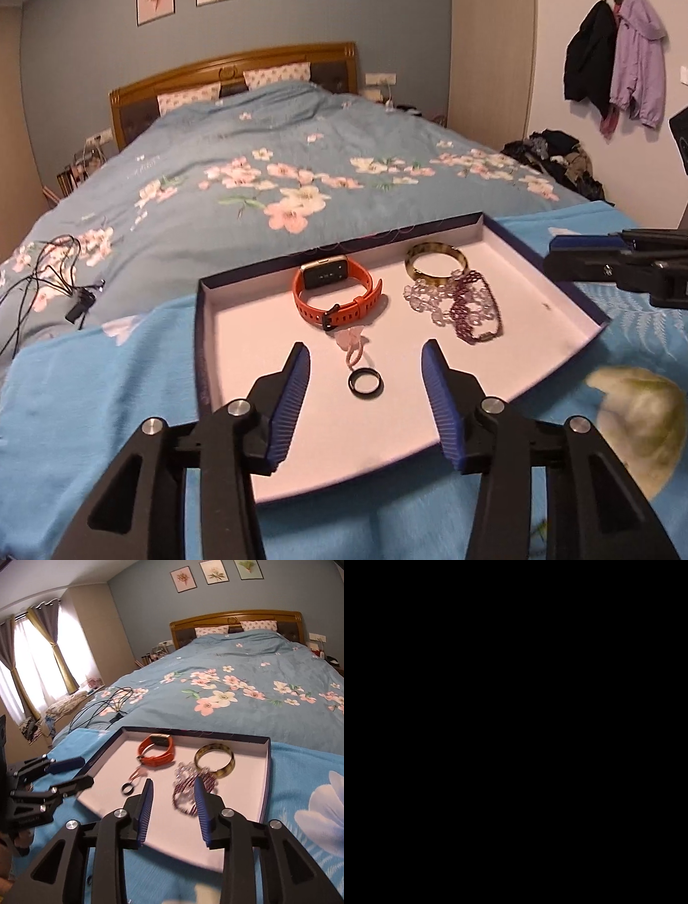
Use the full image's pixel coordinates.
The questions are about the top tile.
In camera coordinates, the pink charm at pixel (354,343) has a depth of 21.9 centimeters.
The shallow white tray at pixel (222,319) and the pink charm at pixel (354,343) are 11.5 centimeters apart.
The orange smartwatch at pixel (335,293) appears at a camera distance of 26.5 centimeters.
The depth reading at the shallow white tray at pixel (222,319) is 24.7 centimeters.
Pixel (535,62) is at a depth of 124.6 centimeters.
